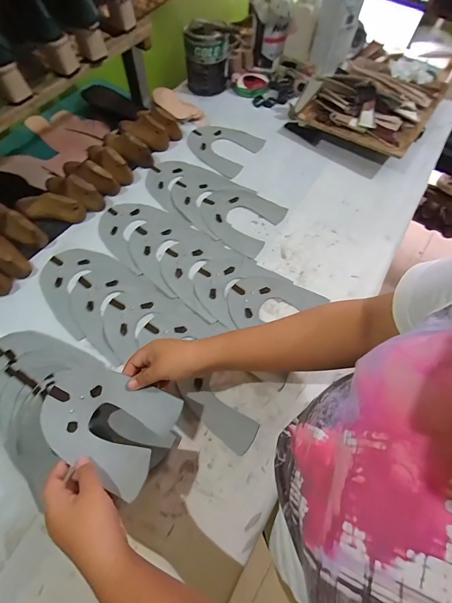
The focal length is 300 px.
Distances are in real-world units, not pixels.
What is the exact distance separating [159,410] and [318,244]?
0.433 metres

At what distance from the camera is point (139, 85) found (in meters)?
0.927

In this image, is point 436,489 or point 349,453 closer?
point 436,489

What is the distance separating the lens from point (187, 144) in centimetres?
71.4

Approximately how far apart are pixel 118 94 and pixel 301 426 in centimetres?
111.2

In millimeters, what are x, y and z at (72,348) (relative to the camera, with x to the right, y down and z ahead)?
(-251, 77, 487)

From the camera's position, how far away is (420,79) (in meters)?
0.768

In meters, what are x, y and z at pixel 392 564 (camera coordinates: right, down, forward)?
(0.082, 0.129, 0.146)

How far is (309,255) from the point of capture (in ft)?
1.940

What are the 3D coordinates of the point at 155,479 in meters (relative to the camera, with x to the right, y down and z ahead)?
(-0.097, 0.247, 0.414)

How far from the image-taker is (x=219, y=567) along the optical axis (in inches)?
14.71

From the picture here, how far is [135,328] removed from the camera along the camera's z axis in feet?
1.673

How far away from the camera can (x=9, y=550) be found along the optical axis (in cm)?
37.7

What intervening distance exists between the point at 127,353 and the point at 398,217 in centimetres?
60.1

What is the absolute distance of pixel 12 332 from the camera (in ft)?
1.630

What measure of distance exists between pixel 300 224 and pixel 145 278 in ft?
1.094

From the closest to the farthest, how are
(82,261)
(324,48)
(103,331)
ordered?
(103,331) → (82,261) → (324,48)

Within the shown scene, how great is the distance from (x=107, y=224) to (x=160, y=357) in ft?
1.186

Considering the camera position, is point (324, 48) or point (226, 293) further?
point (324, 48)

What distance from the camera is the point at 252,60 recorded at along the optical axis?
2.773 feet

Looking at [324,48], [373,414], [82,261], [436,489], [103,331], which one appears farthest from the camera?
[324,48]

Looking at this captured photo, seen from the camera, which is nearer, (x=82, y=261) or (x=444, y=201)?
(x=82, y=261)

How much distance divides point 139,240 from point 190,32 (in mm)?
519
